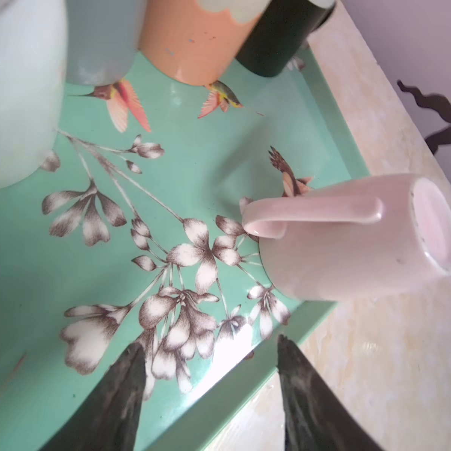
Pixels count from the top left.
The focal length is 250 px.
Looking down the gripper's axis, how far ahead of the tips is the pink mug @ column 364, row 237? Tell me briefly. Answer: I'd say 5.9 centimeters.
Could you estimate how far the teal flowered tray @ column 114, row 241 is from the fingertips of the gripper? Tell me briefly. Answer: It measures 9.2 centimeters.
To get my fingers lined up with the pink mug @ column 364, row 237, which way and how far do I move sideways? Tell me briefly. Answer: My estimate is 8.7 centimeters to the right.
